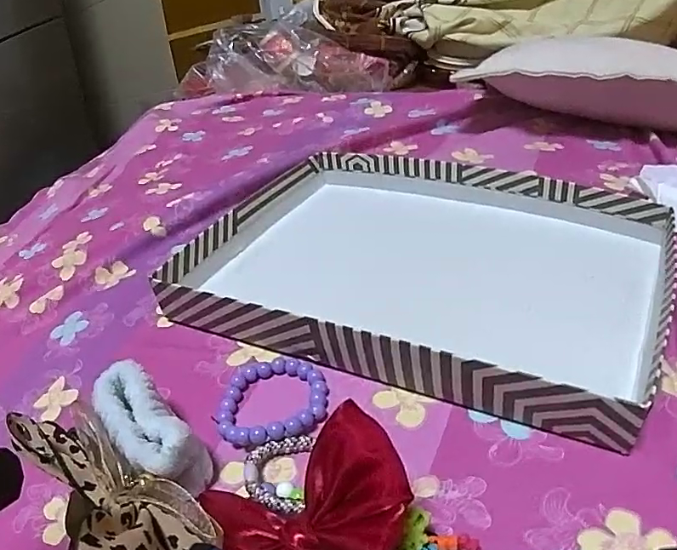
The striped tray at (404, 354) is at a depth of 26 centimeters.
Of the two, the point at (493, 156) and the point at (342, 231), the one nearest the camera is the point at (342, 231).
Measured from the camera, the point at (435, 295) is 34 centimeters away.
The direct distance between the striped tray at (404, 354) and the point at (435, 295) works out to 9 centimeters.
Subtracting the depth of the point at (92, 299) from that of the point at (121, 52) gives 113 centimeters.
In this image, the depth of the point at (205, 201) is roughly 51 centimeters.
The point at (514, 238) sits 39 centimeters from the camera.
